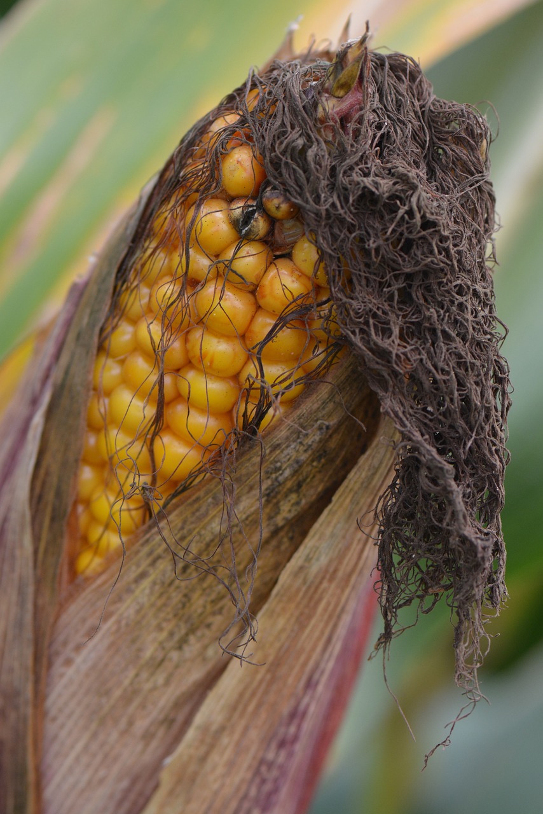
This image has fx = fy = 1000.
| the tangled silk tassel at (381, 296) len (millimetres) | 87 |
